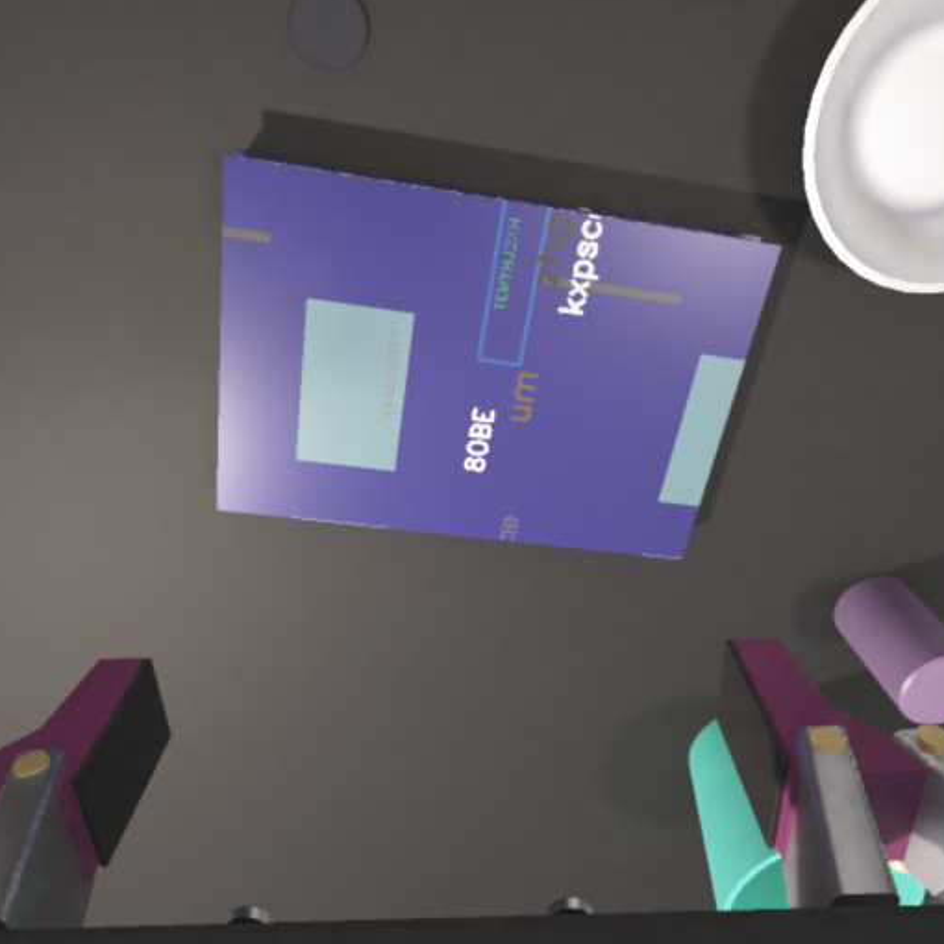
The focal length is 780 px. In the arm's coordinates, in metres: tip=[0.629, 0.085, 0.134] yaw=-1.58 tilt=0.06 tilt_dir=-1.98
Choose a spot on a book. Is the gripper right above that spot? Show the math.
Book: at (474, 358)
Going straight down, the gripper lands at: (431, 379)
Error right in the image: about 0.017 m
Error up in the image: about 0.007 m
Image right, in the arm's axes = (cos(yaw), sin(yaw)) = (cos(-1.58), sin(-1.58)) = (-0.009, -1.000)
Image up, in the arm's axes = (-sin(yaw), cos(yaw)) = (1.000, -0.009)
Move = error right * image right + error up * image up = 0.017 * (-0.009, -1.000) + 0.007 * (1.000, -0.009) = (0.007, -0.017) m
Goal = tip + move = (0.629, 0.085) + (0.007, -0.017) = (0.636, 0.068) m
Distance to move = sqrt(0.007^2 + (-0.017)^2) = 0.018 m
Lined up (within 0.02 m)? 0.018 < 0.02, so yes
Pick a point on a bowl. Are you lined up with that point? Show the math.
Bowl: at (913, 130)
Going straight down, the gripper lands at: (431, 379)
Error right in the image: about 0.178 m
Error up in the image: about 0.078 m
Image right, in the arm's axes = (cos(yaw), sin(yaw)) = (cos(-1.58), sin(-1.58)) = (-0.009, -1.000)
Image up, in the arm's axes = (-sin(yaw), cos(yaw)) = (1.000, -0.009)
Move = error right * image right + error up * image up = 0.178 * (-0.009, -1.000) + 0.078 * (1.000, -0.009) = (0.076, -0.179) m
Goal = tip + move = (0.629, 0.085) + (0.076, -0.179) = (0.705, -0.094) m
Distance to move = sqrt(0.076^2 + (-0.179)^2) = 0.194 m
Lined up (within 0.02 m)? 0.194 >= 0.02, so no
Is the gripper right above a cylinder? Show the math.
Cylinder: at (909, 650)
Going straight down, the gripper lands at: (431, 379)
Error right in the image: about 0.193 m
Error up in the image: about -0.121 m
Image right, in the arm's axes = (cos(yaw), sin(yaw)) = (cos(-1.58), sin(-1.58)) = (-0.009, -1.000)
Image up, in the arm's axes = (-sin(yaw), cos(yaw)) = (1.000, -0.009)
Move = error right * image right + error up * image up = 0.193 * (-0.009, -1.000) + (-0.121) * (1.000, -0.009) = (-0.123, -0.192) m
Goal = tip + move = (0.629, 0.085) + (-0.123, -0.192) = (0.506, -0.107) m
Distance to move = sqrt((-0.123)^2 + (-0.192)^2) = 0.228 m
Lined up (within 0.02 m)? 0.228 >= 0.02, so no
